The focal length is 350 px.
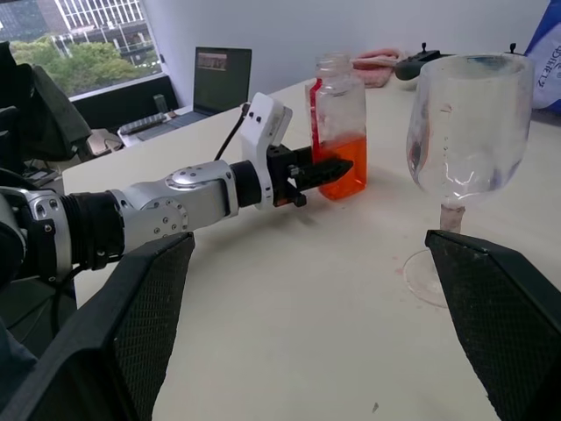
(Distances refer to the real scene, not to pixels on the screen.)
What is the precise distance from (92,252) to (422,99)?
27.4 centimetres

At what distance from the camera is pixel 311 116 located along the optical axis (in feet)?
1.198

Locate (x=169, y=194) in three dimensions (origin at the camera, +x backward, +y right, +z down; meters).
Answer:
(-0.311, -0.097, -0.017)

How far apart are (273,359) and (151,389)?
0.205 metres

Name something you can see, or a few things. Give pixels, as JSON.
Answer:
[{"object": "glass", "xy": [468, 122]}]

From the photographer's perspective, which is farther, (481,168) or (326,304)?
(326,304)

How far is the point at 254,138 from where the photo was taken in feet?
1.073

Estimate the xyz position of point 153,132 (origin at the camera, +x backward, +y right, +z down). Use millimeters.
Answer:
(-1029, -369, -242)

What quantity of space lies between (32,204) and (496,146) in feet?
1.072

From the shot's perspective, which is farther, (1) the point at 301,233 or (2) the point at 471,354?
(1) the point at 301,233

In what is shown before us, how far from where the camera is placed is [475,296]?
7.9 cm

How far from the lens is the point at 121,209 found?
11.49 inches

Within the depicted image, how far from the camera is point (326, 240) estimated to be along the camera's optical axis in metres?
0.356

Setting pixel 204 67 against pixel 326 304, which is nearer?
pixel 326 304

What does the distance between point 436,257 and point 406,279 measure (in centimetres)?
21.1

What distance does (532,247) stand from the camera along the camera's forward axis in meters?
0.294

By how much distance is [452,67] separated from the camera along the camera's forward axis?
0.213m

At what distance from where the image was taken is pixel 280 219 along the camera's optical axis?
40.1 centimetres
